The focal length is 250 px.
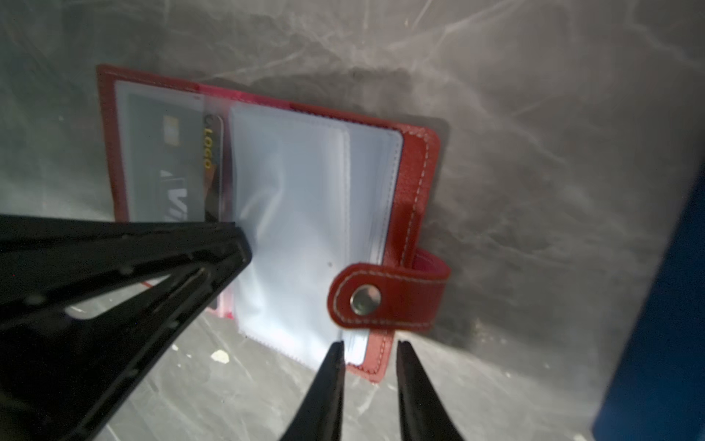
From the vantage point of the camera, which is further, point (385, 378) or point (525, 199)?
point (385, 378)

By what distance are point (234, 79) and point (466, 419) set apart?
6.60 inches

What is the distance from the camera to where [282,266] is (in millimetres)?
106

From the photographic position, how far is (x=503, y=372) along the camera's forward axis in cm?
9.9

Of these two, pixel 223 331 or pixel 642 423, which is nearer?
pixel 642 423

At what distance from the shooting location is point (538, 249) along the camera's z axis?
0.085 m

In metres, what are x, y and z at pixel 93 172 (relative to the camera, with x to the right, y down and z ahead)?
(-0.154, -0.021, 0.137)

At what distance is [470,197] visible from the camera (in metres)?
0.087

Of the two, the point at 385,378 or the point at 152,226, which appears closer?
the point at 152,226

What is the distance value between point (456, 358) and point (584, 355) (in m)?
0.044

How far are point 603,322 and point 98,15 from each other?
9.38 inches

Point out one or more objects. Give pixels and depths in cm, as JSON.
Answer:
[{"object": "red card holder", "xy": [412, 183], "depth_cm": 8.6}]

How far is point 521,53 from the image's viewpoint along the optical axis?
0.073 meters

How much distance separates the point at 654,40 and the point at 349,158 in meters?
0.089

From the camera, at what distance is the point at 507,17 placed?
2.85 inches

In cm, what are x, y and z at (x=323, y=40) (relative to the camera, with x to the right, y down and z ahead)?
(-1.6, -5.7, 8.8)

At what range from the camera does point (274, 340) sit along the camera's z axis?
0.121 m

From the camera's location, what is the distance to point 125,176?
117 mm
